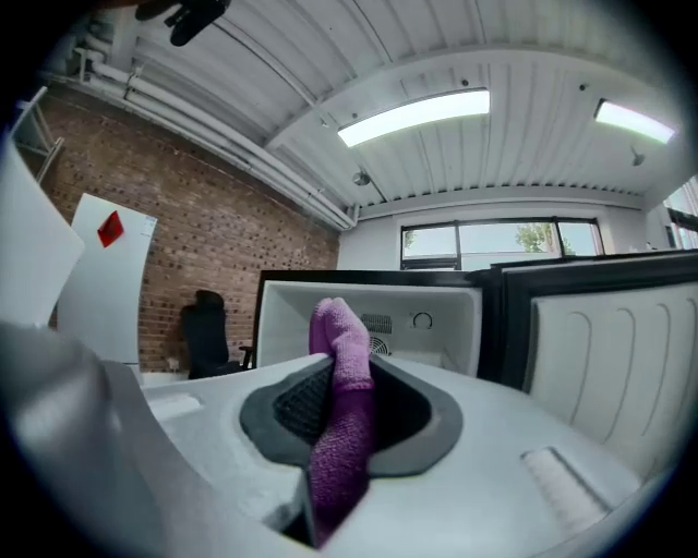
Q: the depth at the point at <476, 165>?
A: 1.48 m.
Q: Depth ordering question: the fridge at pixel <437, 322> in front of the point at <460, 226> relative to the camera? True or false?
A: True.
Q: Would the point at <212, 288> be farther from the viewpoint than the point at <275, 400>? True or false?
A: True.
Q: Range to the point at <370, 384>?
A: 0.09 m.
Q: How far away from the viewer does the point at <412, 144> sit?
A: 1.43 m.
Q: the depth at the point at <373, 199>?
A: 2.58 m.
